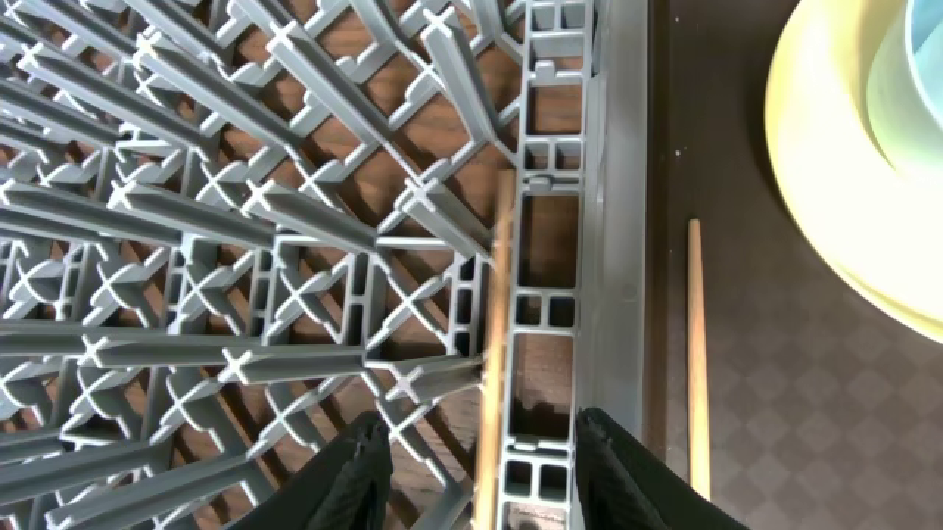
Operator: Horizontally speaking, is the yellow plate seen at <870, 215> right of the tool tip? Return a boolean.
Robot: true
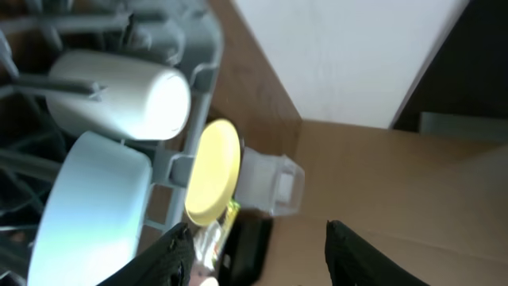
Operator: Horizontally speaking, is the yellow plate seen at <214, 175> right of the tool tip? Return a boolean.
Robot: false
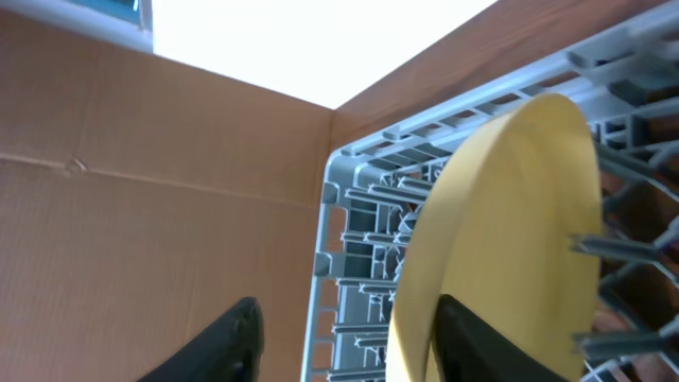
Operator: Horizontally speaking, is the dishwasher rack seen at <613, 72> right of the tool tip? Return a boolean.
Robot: true
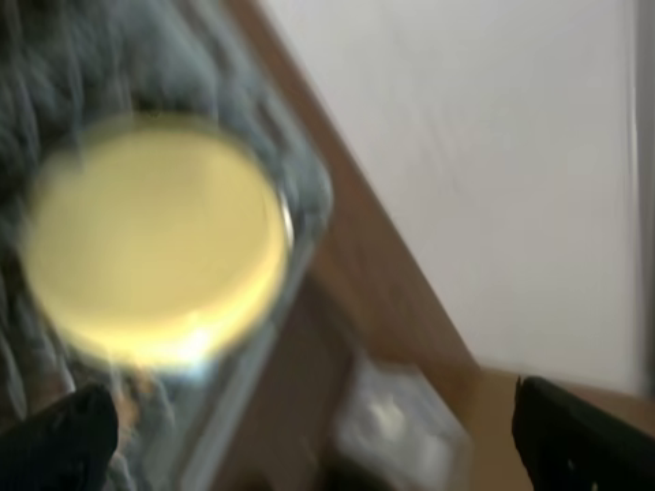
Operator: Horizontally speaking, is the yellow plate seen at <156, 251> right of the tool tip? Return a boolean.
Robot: false
